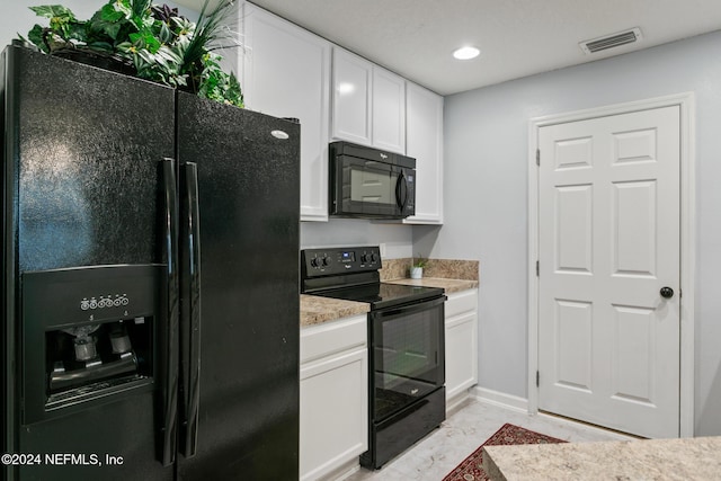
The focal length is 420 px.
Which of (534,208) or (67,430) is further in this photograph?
(534,208)

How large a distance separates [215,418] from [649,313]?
2575mm

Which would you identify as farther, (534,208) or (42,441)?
(534,208)

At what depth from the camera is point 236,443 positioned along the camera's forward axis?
1.33 meters

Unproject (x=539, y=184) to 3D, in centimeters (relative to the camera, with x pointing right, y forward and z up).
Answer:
(127, 299, 40)

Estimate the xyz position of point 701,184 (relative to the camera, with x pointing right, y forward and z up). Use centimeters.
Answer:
(196, 242, 32)

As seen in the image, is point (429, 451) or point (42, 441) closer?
point (42, 441)

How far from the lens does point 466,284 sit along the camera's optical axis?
10.3ft

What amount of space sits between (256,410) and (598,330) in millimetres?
2352

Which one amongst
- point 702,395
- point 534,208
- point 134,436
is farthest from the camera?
point 534,208

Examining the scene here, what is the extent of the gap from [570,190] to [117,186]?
2.74m

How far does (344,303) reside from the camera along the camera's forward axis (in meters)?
2.18

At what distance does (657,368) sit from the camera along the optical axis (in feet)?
8.37

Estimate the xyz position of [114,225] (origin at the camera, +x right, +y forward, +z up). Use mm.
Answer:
(-613, 1046, 36)

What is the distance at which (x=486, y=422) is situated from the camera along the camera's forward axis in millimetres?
2885

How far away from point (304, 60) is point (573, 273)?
221 centimetres

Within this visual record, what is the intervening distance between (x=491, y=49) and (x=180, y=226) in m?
2.26

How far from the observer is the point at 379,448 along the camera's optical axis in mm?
2262

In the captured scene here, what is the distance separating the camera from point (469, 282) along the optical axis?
3.21 m

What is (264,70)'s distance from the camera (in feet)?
6.93

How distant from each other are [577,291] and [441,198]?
1223 millimetres

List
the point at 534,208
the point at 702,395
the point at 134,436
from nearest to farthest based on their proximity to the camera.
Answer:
the point at 134,436 → the point at 702,395 → the point at 534,208

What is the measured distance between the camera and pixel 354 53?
2.66 m
